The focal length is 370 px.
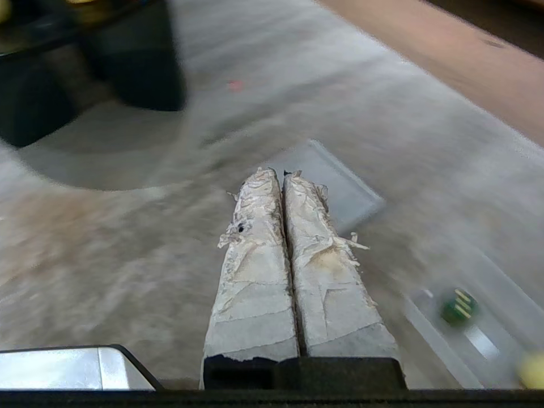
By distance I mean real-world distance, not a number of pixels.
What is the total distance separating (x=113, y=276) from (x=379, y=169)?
26.42 inches

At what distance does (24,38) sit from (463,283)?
2.971ft

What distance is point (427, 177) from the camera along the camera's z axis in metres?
0.863

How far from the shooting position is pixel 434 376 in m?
0.626

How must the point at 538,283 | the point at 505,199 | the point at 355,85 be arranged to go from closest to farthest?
the point at 538,283
the point at 505,199
the point at 355,85

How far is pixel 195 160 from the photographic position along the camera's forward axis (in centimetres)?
98.0

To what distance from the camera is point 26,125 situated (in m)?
1.037

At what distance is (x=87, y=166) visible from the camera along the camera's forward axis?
3.327ft

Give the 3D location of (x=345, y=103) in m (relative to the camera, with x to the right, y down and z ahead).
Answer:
(0.205, -0.284, 1.043)

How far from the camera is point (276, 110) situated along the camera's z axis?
41.82 inches

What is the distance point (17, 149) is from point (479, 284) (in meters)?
1.275

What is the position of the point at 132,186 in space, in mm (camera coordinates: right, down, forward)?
(-376, -48, 951)

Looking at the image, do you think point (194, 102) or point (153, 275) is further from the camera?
point (194, 102)

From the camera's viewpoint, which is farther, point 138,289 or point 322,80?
point 322,80

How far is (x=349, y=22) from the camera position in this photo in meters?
1.283

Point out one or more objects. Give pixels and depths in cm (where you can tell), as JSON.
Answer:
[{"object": "green die", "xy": [458, 307], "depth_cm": 66.3}, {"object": "clear box", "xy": [507, 295]}]

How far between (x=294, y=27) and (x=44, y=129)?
915 millimetres

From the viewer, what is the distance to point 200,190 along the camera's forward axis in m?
0.918
